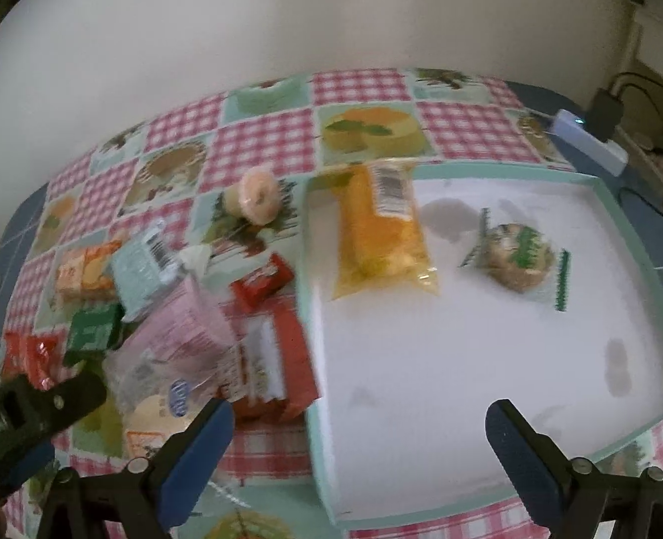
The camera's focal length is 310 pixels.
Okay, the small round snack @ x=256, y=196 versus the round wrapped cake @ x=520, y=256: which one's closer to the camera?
Going with the round wrapped cake.

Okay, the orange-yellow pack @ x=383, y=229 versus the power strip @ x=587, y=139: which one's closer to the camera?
Going with the orange-yellow pack.

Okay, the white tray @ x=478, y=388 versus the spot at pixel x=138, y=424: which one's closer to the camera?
Going with the spot at pixel x=138, y=424.

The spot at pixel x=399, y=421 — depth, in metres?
Its depth is about 0.156 m.

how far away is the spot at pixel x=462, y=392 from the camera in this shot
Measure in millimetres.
It's 160 mm away.

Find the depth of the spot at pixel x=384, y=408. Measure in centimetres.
Depth: 16.2 cm.

